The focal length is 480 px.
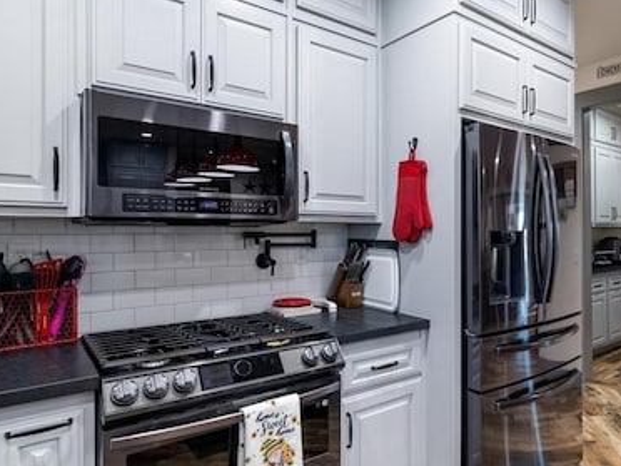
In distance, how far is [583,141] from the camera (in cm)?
378

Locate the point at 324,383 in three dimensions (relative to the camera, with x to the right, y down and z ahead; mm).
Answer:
(65, 560, 1803)

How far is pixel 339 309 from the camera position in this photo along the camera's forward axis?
2.44 m

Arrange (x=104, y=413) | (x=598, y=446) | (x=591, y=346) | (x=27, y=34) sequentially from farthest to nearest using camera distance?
(x=591, y=346) > (x=598, y=446) > (x=27, y=34) > (x=104, y=413)

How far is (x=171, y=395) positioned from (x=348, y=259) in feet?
4.05

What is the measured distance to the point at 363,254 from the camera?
2.50 meters

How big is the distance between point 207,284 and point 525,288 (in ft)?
4.75

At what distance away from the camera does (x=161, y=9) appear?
191 cm

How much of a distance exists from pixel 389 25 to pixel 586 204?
2951 millimetres

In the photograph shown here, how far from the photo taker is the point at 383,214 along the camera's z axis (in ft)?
7.77

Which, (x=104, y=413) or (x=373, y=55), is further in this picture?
(x=373, y=55)

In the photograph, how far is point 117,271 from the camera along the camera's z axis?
2136 mm

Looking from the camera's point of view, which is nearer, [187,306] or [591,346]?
[187,306]

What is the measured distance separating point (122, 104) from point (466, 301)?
1.49 meters

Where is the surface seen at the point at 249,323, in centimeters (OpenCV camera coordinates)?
(-24, 38, 211)

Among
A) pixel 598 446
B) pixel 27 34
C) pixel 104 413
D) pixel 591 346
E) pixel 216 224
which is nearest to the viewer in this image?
pixel 104 413

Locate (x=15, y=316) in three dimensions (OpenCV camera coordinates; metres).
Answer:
(-0.99, 0.29, 1.87)

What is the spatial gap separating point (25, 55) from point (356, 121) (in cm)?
127

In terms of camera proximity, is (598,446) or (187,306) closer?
(187,306)

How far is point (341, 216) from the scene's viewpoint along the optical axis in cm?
229

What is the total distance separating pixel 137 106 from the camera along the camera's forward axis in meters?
1.79

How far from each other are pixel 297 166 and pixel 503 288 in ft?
3.43

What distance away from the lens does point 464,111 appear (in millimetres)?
2017
